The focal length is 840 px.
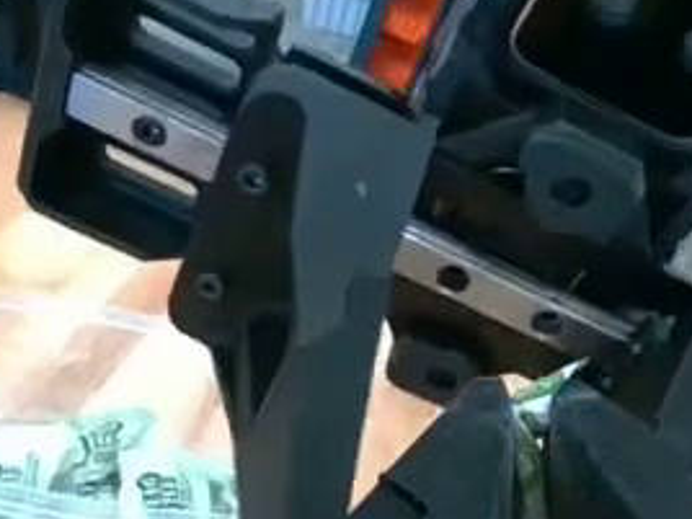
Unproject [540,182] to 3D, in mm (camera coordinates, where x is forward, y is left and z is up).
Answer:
(150, -36, 14)

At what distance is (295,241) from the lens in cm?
12.3

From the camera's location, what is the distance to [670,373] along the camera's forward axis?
5.37 inches

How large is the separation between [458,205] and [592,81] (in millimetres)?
34

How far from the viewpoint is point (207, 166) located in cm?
15.5

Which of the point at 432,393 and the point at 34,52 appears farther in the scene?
the point at 34,52

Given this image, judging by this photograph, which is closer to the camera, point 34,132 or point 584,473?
point 584,473

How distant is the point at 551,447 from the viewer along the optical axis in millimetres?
97

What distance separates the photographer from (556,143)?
5.76 inches

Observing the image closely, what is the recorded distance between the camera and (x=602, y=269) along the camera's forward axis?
6.23 inches

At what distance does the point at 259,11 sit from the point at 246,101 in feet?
0.074

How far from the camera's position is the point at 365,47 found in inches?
95.27

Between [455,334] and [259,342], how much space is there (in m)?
0.053

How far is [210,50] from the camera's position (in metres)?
0.152

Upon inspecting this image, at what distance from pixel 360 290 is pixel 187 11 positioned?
0.058 metres

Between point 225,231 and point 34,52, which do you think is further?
point 34,52

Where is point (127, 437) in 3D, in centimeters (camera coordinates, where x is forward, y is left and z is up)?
(31.2, 7.8, -6.4)

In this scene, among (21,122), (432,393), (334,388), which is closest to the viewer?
(334,388)

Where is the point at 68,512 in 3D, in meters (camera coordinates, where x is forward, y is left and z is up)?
(0.284, 0.090, -0.083)

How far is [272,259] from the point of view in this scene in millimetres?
127

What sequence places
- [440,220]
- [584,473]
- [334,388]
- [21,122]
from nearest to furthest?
[584,473], [334,388], [440,220], [21,122]

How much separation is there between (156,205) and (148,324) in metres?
0.236

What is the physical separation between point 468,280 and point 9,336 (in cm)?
26.1
